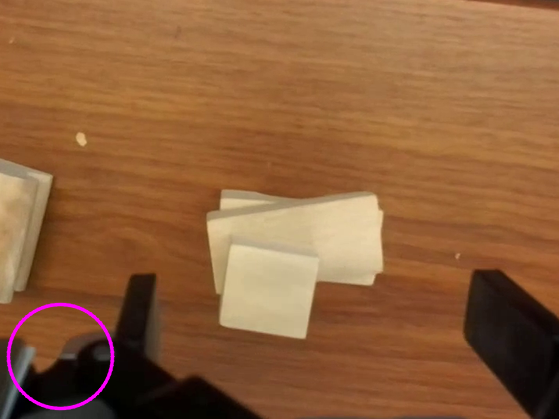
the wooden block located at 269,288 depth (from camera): 21.7 cm.
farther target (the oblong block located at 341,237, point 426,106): Point 426,106.
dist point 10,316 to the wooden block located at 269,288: 12.1 cm.
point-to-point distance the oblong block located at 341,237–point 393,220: 5.1 cm.
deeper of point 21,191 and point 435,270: Point 435,270.
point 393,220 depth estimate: 26.8 cm.
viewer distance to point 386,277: 26.9 cm.
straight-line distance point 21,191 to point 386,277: 16.3 cm.
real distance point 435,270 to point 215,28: 14.7 cm.
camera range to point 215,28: 25.0 cm.
